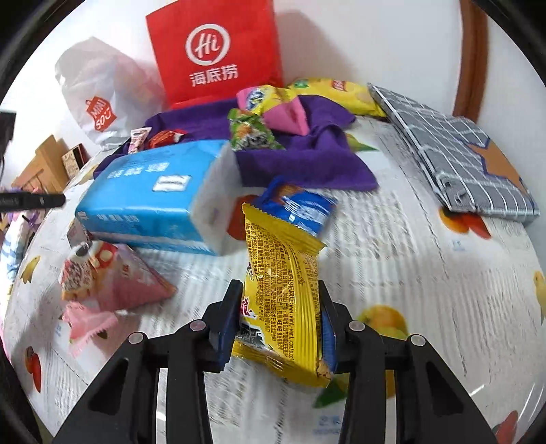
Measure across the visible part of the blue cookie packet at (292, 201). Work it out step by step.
True span ≈ 5.8 cm
Opposite edges: (266, 189), (327, 219)
Span in pixels = √((327 - 266)² + (219 - 189)²) = 68 px
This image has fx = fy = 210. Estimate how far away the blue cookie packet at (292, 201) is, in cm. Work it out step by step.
Distance = focal length × true span / span in pixels = 210 × 5.8 / 68 = 17.9 cm
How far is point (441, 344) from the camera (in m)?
0.094
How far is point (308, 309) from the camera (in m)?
0.085
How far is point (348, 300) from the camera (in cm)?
12.8
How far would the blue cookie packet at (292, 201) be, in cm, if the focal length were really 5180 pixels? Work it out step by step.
Distance = focal length × true span / span in pixels = 5180 × 5.8 / 68 = 441.8 cm
